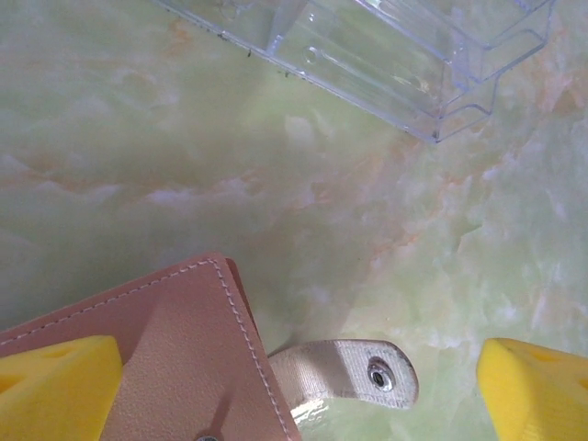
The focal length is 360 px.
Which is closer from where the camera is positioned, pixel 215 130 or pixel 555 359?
pixel 555 359

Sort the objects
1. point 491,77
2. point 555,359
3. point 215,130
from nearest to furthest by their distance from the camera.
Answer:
point 555,359 < point 215,130 < point 491,77

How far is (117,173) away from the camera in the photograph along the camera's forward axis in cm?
11.5

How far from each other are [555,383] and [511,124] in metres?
0.201

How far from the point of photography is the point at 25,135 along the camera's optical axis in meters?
0.105

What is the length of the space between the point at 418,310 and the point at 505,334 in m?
0.069

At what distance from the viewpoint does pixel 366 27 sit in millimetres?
173

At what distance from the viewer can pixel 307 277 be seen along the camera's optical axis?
144mm

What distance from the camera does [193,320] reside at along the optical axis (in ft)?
0.352

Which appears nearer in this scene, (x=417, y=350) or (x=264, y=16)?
(x=264, y=16)

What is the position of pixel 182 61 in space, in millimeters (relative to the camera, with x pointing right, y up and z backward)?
(-40, 57, -129)

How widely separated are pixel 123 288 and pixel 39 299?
0.025 m

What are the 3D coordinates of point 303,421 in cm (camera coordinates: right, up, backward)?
(0.4, -7.7, -13.7)

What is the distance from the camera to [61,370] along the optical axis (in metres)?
0.071

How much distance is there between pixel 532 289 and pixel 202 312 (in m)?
0.202

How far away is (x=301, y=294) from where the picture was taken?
0.142 meters

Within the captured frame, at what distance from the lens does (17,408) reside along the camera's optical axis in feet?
0.201

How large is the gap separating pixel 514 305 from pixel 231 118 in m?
0.187

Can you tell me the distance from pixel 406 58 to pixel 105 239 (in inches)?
6.44

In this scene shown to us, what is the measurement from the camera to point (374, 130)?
0.169 metres

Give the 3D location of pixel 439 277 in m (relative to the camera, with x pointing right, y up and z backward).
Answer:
(0.072, -0.028, -0.179)

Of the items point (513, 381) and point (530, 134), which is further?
point (530, 134)

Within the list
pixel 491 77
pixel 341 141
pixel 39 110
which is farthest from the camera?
pixel 491 77
